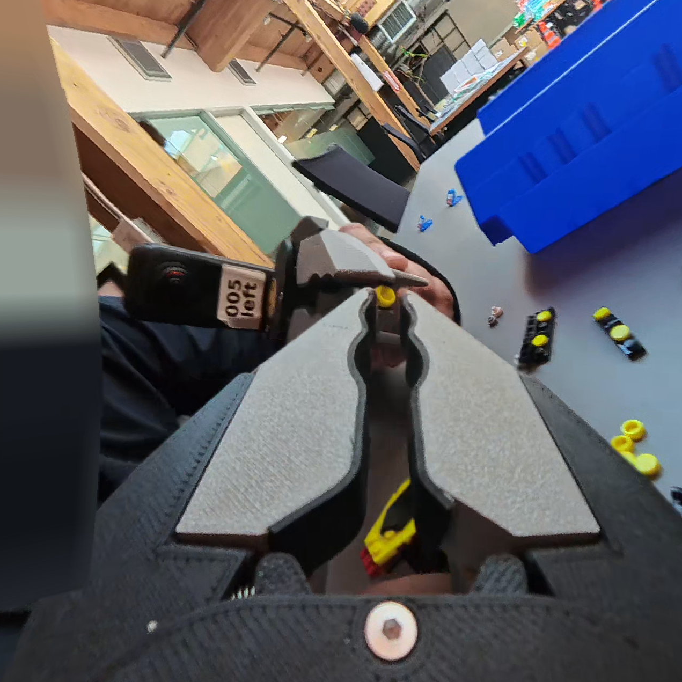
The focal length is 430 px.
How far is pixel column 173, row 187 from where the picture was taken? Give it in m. Approximately 1.081 meters.
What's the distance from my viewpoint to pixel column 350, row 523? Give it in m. It's about 0.074 meters away.
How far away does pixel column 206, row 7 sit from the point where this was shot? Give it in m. Roughly 4.839 meters from the viewpoint.
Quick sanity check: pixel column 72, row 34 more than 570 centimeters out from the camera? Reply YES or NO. NO
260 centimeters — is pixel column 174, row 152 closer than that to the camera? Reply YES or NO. NO
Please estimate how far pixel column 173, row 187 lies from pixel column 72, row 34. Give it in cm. About 363.8 centimeters apart.
